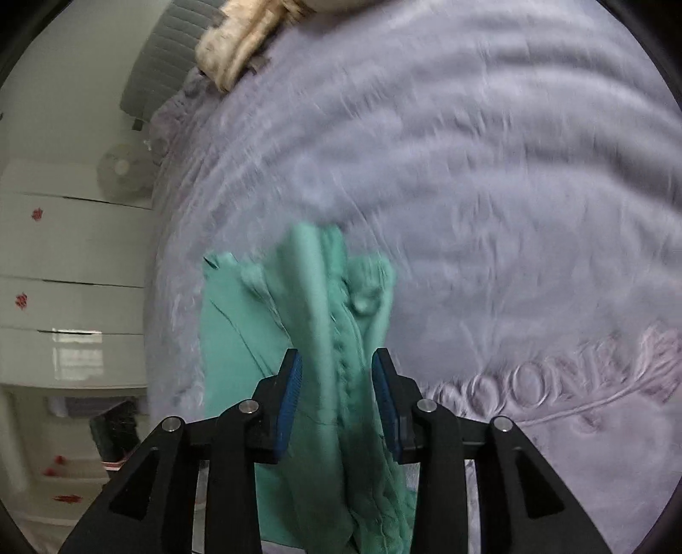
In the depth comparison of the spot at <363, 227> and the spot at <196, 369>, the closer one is the spot at <363, 227>.
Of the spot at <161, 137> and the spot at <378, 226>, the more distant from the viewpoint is the spot at <161, 137>.
